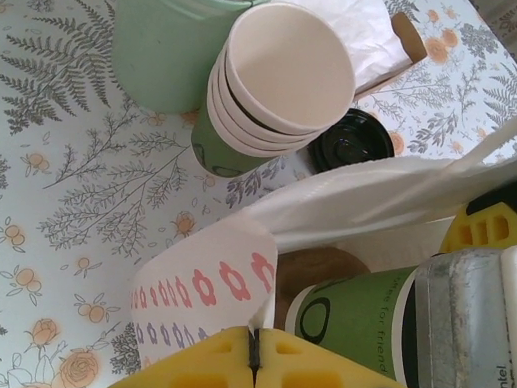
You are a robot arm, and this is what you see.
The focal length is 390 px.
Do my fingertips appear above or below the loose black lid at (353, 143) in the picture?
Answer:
below
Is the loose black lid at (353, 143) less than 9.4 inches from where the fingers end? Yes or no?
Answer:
no
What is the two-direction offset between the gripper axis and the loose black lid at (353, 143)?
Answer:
4.5 inches right and 2.0 inches down
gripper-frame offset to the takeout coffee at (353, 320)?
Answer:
2.0 inches right, 2.4 inches down and 3.1 inches forward
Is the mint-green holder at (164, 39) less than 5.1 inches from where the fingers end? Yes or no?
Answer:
no
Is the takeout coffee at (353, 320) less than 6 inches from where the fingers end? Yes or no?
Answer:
yes
